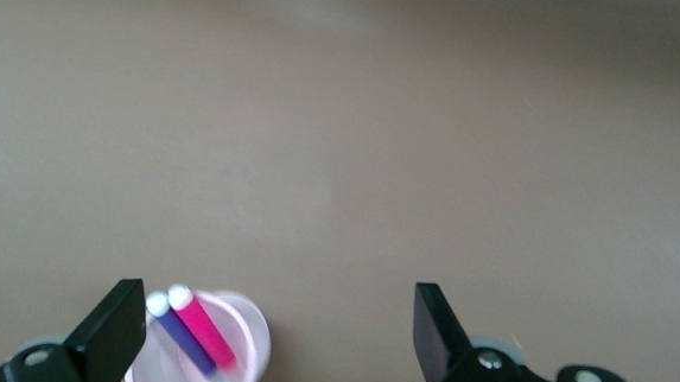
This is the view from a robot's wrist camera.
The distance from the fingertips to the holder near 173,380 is twenty-one centimetres.
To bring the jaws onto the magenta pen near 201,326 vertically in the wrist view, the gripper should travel nine centimetres down.
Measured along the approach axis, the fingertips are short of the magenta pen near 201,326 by thirteen centimetres.
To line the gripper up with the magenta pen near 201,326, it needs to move six centimetres to the left.
